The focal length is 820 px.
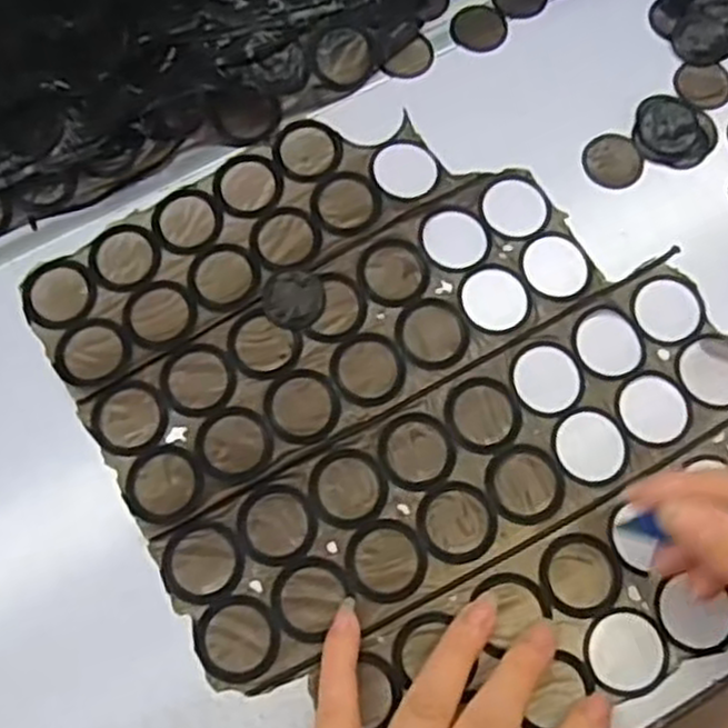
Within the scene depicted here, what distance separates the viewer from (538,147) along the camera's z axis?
390 millimetres

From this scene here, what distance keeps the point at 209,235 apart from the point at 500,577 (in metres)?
0.197

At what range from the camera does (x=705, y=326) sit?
36.8 cm

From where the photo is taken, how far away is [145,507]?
0.339 meters

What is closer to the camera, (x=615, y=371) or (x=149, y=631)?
(x=149, y=631)

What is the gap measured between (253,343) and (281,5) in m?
0.158

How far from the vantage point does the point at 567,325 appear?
0.367m

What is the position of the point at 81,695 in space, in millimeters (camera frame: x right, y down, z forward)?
(-111, 131, 323)

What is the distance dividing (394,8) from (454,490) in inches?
9.06

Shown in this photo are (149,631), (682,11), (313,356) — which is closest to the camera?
(149,631)

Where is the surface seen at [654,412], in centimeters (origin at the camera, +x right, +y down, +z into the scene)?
(12.4, 2.1, 35.7)

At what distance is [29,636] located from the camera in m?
0.329

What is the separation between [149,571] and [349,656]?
88mm

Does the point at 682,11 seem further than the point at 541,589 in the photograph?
Yes

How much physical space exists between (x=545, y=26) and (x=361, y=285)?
0.165 meters

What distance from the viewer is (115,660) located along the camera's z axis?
32.6 centimetres

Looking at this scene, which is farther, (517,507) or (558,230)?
(558,230)

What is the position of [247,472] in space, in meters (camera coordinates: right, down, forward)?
(-0.049, 0.046, 0.345)

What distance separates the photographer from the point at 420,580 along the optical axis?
13.27 inches

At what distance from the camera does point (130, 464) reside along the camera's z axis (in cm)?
34.6

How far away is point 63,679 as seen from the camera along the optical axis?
0.324m

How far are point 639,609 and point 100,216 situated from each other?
290mm

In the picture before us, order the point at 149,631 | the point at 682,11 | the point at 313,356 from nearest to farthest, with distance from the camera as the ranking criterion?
the point at 149,631
the point at 313,356
the point at 682,11
